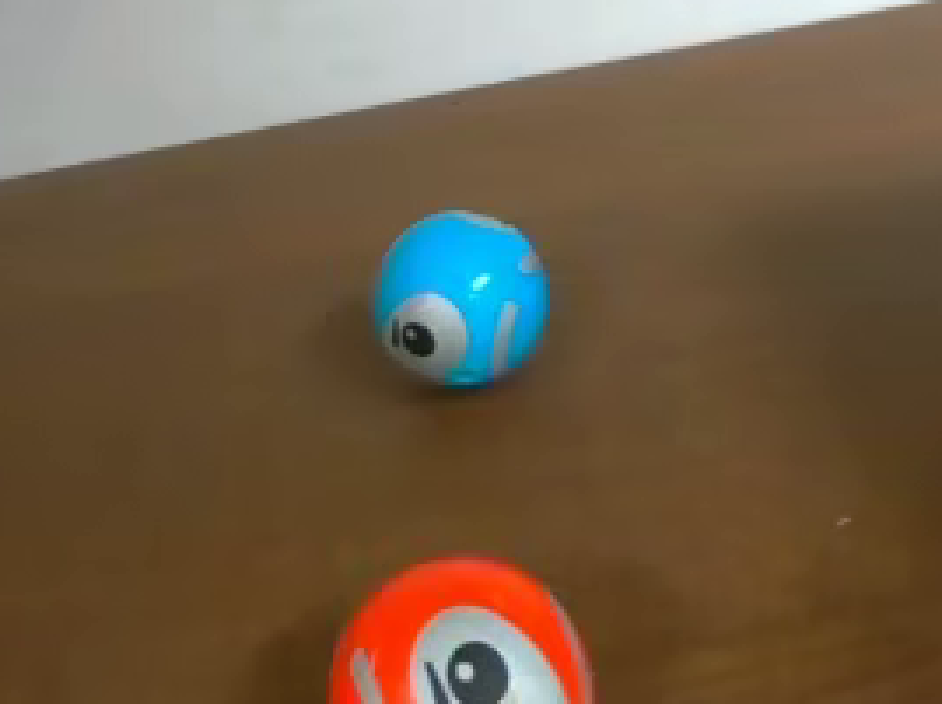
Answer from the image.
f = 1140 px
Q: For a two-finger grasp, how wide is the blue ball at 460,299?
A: approx. 5.7 cm
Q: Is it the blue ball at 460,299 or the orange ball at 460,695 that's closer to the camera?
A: the orange ball
